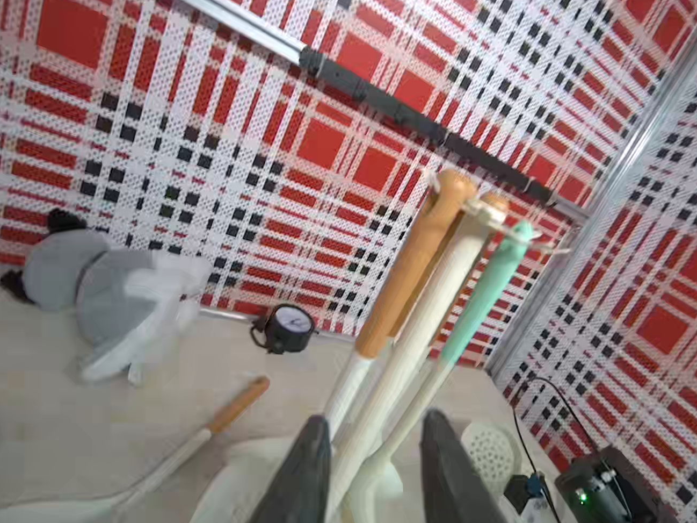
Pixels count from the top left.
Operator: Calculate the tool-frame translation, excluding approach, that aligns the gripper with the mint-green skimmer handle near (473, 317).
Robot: right 7.0 centimeters / down 8.1 centimeters
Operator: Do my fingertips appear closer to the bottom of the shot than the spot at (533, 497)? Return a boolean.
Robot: false
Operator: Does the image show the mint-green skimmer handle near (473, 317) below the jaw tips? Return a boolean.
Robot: false
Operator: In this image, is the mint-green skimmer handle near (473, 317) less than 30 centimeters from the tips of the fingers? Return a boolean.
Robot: true
